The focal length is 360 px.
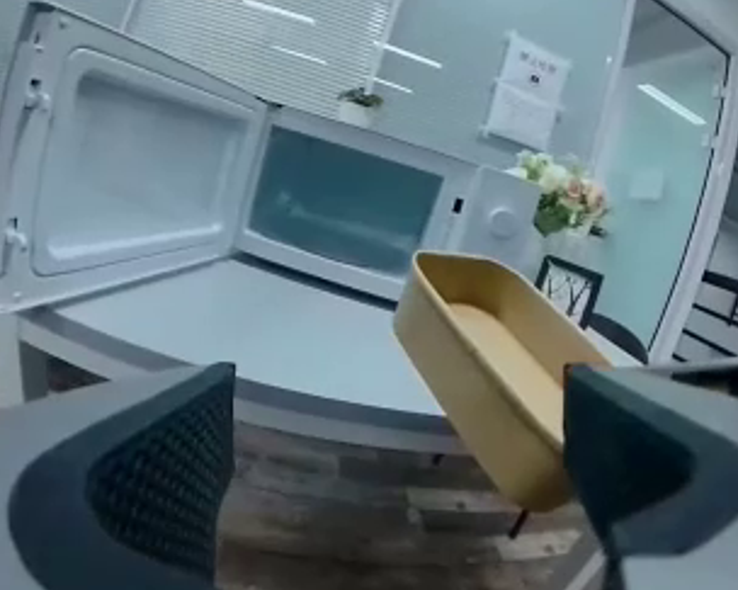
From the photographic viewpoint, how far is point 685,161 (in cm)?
159.9

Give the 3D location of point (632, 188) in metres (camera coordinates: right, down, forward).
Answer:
(1.518, -0.543, 1.739)

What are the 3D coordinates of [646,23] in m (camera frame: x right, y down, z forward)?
(1.512, -1.380, 1.279)

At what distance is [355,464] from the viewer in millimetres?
1247

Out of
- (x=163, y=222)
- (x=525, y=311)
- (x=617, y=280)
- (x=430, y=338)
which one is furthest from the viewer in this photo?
(x=617, y=280)

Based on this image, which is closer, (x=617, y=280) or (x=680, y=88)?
(x=680, y=88)

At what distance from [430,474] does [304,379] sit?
44.06 inches

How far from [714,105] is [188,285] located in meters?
2.74

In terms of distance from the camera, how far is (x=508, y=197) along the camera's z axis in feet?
1.56

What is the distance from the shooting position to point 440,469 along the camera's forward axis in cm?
131.5

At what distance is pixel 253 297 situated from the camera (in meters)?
0.47

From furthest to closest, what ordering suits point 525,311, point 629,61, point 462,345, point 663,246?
point 663,246 > point 629,61 > point 525,311 > point 462,345

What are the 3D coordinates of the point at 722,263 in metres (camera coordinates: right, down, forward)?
(4.159, -0.108, 3.291)

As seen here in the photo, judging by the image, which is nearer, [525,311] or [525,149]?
[525,311]

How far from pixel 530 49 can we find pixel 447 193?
4.314 ft

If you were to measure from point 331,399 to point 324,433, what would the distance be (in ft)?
0.20

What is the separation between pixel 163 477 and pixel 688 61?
2.63m

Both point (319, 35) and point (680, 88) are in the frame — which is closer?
point (319, 35)

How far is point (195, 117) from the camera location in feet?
1.22

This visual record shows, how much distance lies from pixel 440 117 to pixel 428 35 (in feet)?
1.18

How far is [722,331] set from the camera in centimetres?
232.6

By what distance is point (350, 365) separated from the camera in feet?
1.32

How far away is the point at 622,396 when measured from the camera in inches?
2.60
